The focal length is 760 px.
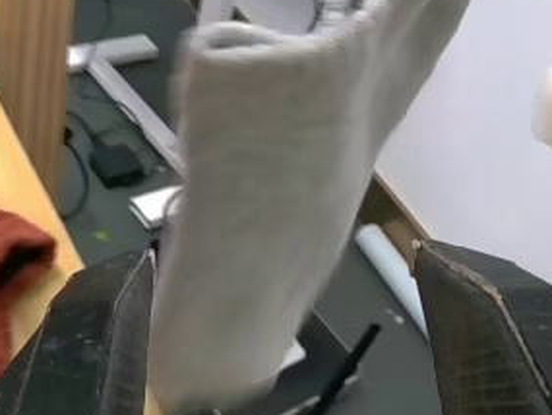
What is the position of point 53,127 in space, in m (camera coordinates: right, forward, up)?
(-0.152, 0.506, 0.055)

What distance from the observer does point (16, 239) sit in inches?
10.80

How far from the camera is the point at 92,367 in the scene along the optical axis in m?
0.07

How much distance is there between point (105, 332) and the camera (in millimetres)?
74

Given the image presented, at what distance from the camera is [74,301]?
0.261 feet

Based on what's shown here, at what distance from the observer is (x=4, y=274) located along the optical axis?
0.28m

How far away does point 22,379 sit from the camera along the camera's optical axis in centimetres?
6.9

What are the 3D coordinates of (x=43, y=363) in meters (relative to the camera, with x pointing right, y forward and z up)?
(-0.022, 0.071, -0.015)

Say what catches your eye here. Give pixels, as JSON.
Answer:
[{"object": "sock", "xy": [262, 192]}]

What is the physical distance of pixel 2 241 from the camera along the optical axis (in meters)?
0.27

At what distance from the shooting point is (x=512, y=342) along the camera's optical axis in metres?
0.07
